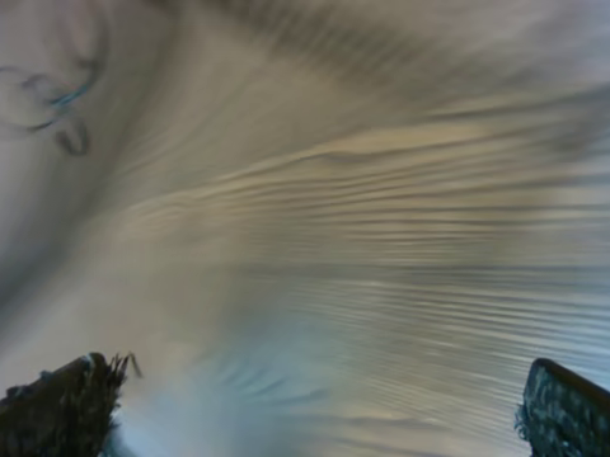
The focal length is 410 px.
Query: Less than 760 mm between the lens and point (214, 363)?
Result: yes
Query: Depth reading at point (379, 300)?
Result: about 232 mm
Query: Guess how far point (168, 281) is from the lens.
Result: about 452 mm
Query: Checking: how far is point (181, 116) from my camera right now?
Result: about 358 mm
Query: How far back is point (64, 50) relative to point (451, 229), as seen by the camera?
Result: about 368 mm
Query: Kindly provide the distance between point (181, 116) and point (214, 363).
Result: about 235 mm
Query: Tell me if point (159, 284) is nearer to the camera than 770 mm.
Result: yes
